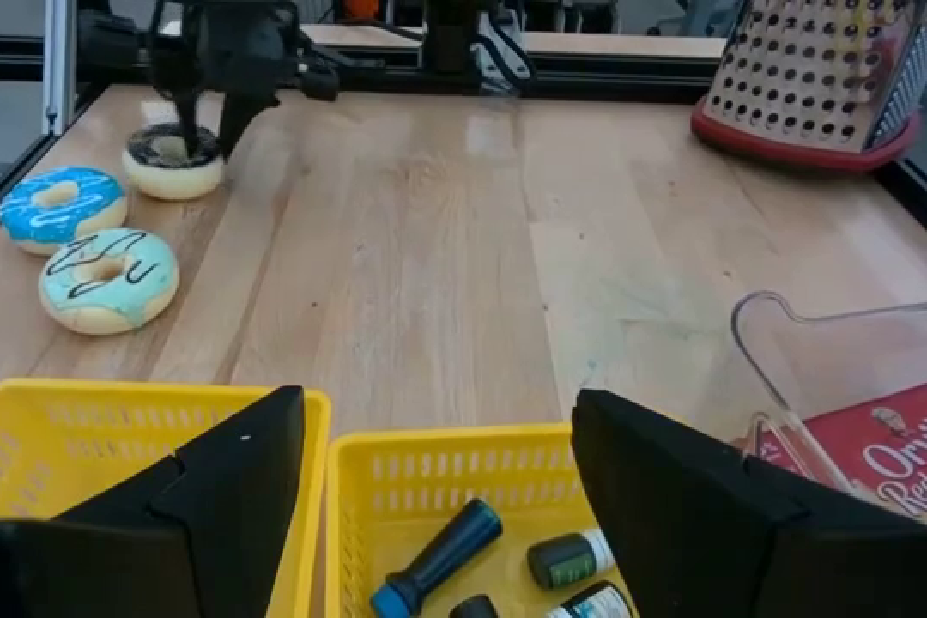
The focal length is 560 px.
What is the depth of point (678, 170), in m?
0.473
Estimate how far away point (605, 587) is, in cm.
22.5
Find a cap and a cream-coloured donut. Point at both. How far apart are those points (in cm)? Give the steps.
Cap: pixel (385, 594), depth ~ 22.2 cm
Cream-coloured donut: pixel (170, 174), depth ~ 42.7 cm
Difference in the image plane ~ 27.5 cm
Depth difference = 42.7 - 22.2 = 20.5 cm
Straight-line distance = sqrt(difference in the image plane**2 + depth difference**2) = sqrt(27.5**2 + 20.5**2) = 34.3 cm
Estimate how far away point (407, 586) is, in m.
0.225
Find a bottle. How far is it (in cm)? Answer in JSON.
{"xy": [569, 558], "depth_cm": 23.1}
